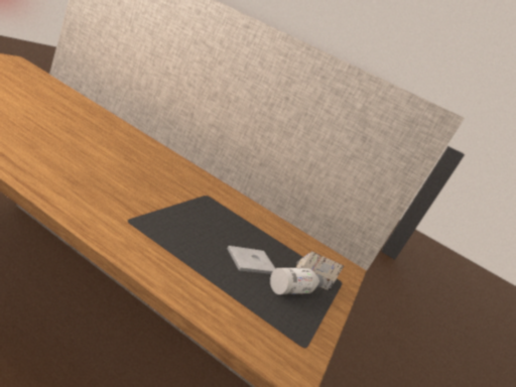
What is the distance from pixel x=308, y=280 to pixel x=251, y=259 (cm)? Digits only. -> 14
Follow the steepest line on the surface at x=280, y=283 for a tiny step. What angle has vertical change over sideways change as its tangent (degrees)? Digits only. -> 90
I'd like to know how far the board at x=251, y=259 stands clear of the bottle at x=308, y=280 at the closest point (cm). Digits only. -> 3
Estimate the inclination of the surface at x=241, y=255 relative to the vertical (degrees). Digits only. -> 89
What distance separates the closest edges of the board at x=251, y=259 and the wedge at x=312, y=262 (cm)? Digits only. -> 7
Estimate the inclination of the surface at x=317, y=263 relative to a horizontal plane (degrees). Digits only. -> 90
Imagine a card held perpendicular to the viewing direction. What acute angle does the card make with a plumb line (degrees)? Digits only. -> 19
